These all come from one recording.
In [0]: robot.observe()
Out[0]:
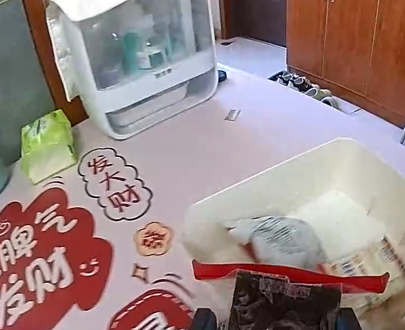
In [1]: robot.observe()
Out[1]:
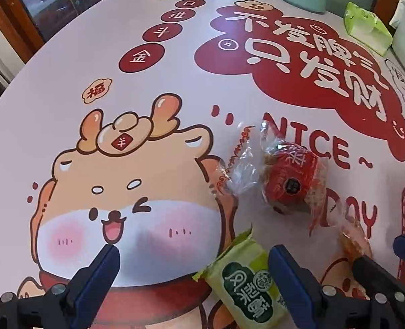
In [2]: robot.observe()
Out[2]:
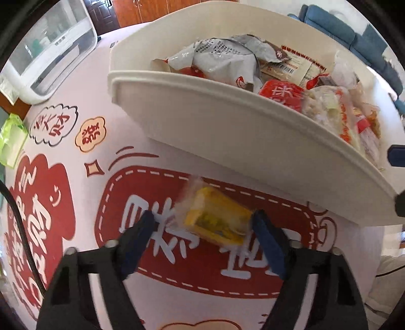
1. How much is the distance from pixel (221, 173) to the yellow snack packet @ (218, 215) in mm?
44 mm.
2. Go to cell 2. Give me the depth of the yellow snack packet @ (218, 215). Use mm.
99 mm.
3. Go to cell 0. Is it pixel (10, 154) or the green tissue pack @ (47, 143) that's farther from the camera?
Pixel (10, 154).
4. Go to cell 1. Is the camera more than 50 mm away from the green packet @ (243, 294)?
Yes.
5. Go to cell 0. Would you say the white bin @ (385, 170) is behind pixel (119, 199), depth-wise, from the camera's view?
No.
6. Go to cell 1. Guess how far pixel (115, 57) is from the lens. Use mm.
224 mm.
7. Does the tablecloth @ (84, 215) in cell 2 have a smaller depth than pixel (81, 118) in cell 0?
Yes.
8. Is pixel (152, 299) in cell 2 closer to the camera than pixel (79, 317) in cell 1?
No.
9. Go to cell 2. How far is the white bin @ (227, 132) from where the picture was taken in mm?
76 mm.
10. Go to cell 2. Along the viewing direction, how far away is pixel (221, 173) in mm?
132 mm.
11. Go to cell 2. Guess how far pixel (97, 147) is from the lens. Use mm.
145 mm.
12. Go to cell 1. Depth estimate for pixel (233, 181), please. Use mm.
147 mm.
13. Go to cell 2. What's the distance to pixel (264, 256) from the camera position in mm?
109 mm.
